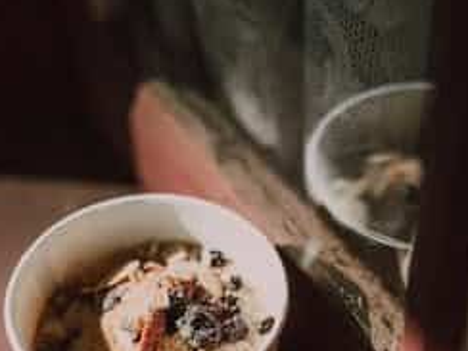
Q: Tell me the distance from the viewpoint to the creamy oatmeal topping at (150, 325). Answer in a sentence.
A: From where the picture was taken, the creamy oatmeal topping at (150, 325) is about 52.3cm away.
